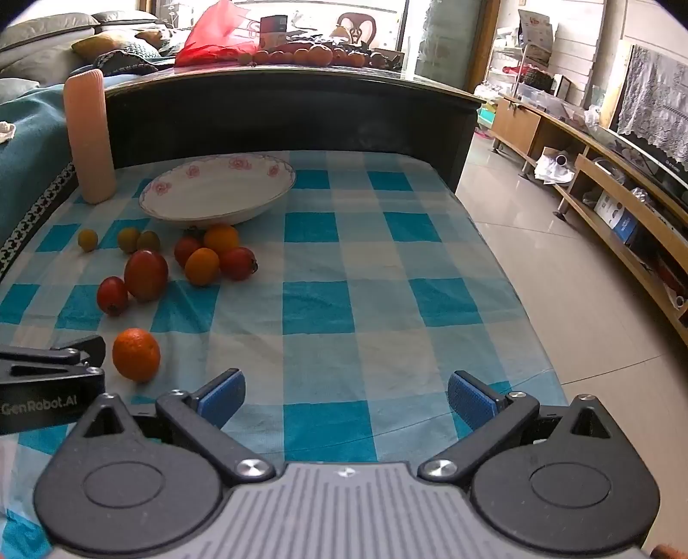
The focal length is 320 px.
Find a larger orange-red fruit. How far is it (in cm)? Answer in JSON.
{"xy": [146, 270], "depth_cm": 21.6}
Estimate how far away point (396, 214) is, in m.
0.354
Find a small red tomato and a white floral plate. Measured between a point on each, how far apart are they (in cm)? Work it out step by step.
Small red tomato: pixel (237, 262), depth ~ 25.0 cm
White floral plate: pixel (232, 189), depth ~ 34.8 cm
Difference across the image ~ 11.1 cm
Depth difference = 34.8 - 25.0 = 9.8 cm
Distance = sqrt(difference across the image**2 + depth difference**2) = sqrt(11.1**2 + 9.8**2) = 14.8 cm
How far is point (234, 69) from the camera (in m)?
0.325
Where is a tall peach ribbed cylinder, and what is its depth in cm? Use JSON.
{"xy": [101, 173], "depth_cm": 30.4}
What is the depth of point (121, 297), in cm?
21.0
